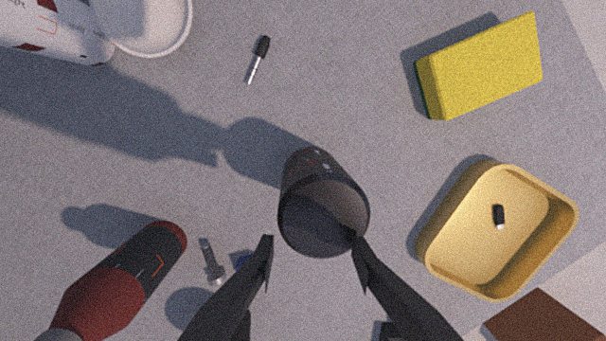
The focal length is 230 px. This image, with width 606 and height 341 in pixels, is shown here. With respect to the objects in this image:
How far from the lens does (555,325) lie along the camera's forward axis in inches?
39.35

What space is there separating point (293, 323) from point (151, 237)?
0.226 meters

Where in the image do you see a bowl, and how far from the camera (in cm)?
(144, 24), 22.4 cm

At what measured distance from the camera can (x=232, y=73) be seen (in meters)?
0.243

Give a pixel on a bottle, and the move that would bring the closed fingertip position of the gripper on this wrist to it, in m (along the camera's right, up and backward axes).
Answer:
(117,285), offset (-0.156, -0.042, -0.029)

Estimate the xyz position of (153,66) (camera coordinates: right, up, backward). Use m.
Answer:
(-0.155, 0.107, -0.238)

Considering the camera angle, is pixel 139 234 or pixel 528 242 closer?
pixel 139 234

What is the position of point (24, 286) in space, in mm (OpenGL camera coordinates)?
(-357, -148, -294)

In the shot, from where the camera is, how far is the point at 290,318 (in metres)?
0.327

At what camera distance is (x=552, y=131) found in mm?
276

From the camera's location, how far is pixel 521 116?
270 mm

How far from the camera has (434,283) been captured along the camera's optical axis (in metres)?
0.324

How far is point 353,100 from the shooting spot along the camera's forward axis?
256mm

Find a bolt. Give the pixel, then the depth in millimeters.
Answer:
[213, 266], 282 millimeters

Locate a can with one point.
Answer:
[320,206]

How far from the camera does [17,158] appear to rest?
10.00 inches

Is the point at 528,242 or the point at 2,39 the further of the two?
the point at 528,242

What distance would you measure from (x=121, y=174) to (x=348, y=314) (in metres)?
0.347

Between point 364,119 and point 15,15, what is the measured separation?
281mm

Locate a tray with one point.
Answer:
[486,246]

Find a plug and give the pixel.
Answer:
(260, 55)

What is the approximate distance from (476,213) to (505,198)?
1.54 inches

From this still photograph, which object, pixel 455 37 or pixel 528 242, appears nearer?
pixel 455 37
